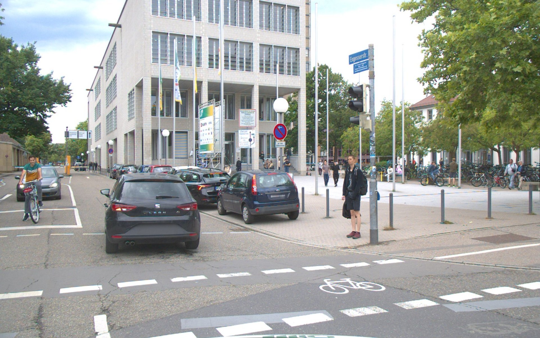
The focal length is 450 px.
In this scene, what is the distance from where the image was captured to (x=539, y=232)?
10.2 meters

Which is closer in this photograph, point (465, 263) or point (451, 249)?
point (465, 263)

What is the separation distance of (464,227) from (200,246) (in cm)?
643

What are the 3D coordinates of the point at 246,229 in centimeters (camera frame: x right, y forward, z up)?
(-77, 1243, -164)

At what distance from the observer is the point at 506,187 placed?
1159 inches

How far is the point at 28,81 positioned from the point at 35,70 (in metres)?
2.04

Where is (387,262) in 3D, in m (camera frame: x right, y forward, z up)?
(1.90, 7.61, -1.53)

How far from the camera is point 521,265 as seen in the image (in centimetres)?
741

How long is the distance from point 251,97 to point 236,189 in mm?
39561

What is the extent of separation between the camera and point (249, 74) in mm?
46175

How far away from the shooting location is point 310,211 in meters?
15.5

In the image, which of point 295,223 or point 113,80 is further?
point 113,80

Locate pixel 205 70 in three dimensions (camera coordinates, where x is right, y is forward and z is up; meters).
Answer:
(-6.69, 44.27, 8.89)

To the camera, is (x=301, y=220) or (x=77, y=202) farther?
(x=77, y=202)

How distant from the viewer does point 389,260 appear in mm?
7714

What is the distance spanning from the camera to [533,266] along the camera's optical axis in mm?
7374

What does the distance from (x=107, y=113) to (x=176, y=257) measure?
73.2 m

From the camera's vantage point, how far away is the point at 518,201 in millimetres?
18367

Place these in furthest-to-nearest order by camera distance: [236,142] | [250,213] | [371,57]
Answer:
[236,142] > [250,213] > [371,57]

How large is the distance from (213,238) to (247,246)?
1.51 meters

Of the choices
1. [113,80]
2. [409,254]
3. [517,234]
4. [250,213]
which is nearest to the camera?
[409,254]

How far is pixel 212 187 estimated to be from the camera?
1665 cm

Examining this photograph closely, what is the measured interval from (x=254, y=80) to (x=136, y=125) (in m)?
13.0
